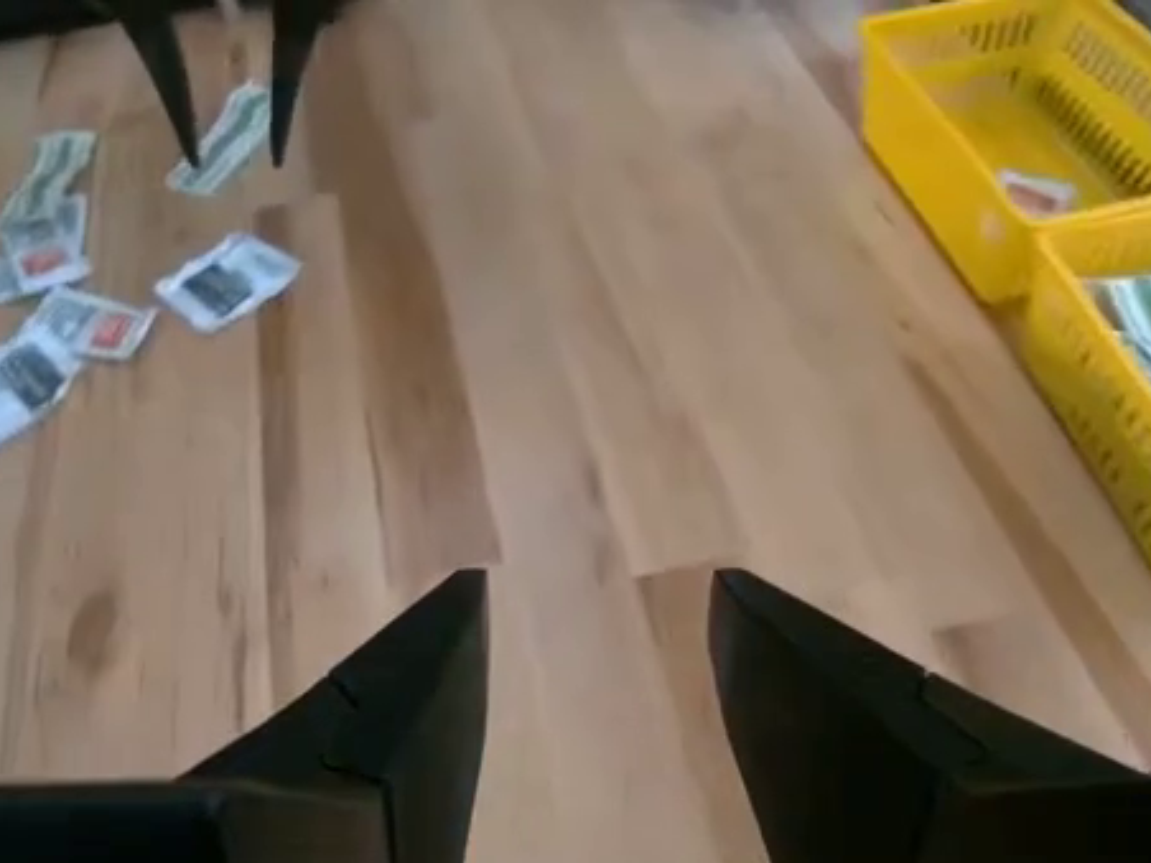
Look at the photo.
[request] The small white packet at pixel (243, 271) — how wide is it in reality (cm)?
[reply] 5.5 cm
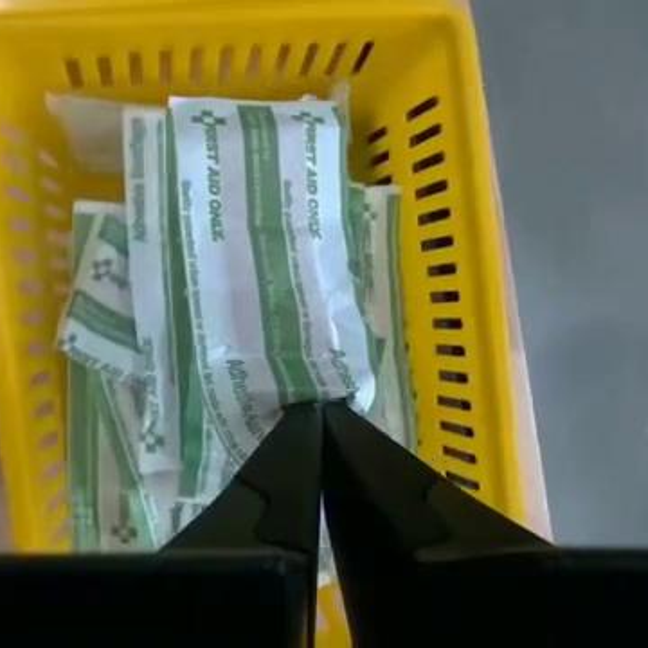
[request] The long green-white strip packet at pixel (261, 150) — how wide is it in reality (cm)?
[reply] 3.1 cm
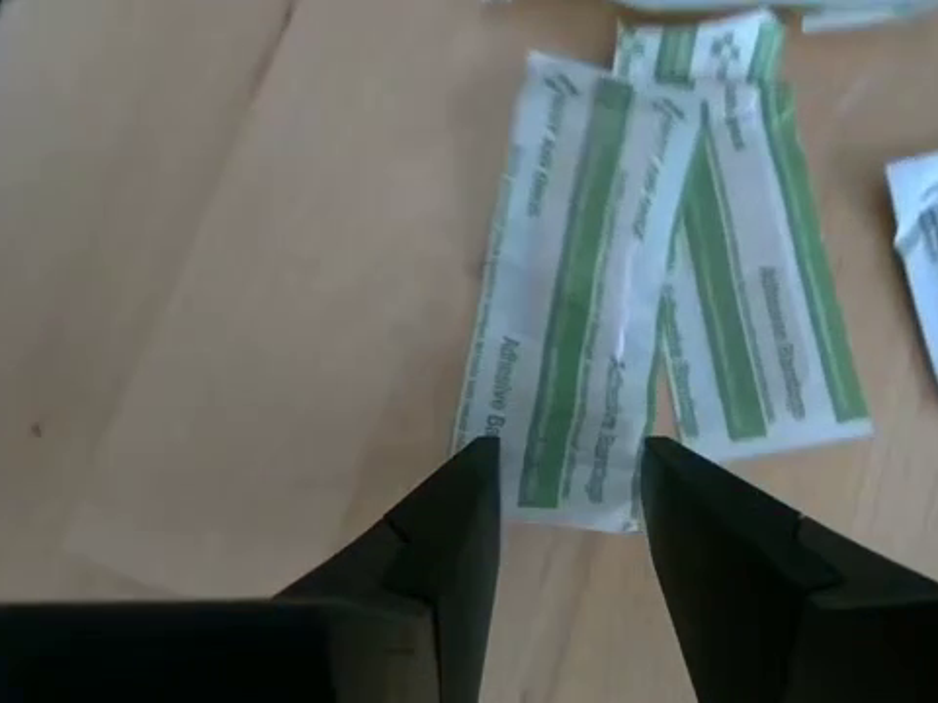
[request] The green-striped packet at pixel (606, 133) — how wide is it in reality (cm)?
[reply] 3.2 cm
